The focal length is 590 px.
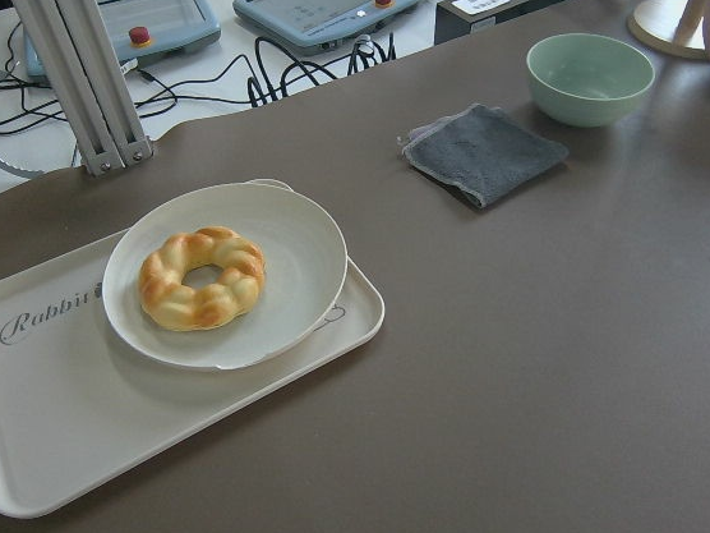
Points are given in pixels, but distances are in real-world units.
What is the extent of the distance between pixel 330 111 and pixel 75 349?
0.37 m

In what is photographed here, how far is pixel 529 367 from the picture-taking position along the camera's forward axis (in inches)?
17.74

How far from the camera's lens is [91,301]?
50.9 cm

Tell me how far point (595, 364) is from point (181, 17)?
87.6cm

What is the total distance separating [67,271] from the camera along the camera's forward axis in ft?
1.74

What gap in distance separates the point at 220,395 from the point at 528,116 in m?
0.45

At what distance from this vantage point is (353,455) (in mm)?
411

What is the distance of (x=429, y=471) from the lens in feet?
1.31

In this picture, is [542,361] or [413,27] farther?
[413,27]

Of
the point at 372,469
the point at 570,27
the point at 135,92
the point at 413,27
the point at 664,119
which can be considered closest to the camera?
the point at 372,469

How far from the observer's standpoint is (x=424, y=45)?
3.200ft

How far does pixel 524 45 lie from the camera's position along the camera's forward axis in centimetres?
76.8

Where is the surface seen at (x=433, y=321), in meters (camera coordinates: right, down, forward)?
(0.064, 0.045, 0.482)

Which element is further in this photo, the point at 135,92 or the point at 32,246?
the point at 135,92

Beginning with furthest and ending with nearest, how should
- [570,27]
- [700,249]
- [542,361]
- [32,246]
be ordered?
[570,27] → [32,246] → [700,249] → [542,361]

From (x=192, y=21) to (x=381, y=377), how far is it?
30.78 inches

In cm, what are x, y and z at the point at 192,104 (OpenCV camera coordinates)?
(-23.8, -23.8, 88.3)

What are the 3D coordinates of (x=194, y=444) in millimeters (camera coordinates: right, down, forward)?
(-113, 125, 422)

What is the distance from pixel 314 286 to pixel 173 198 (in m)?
0.19

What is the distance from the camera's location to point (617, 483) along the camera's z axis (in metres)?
0.39

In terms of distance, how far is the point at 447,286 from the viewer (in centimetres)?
50.6

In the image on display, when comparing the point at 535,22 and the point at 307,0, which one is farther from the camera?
the point at 307,0

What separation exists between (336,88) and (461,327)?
36.8 cm
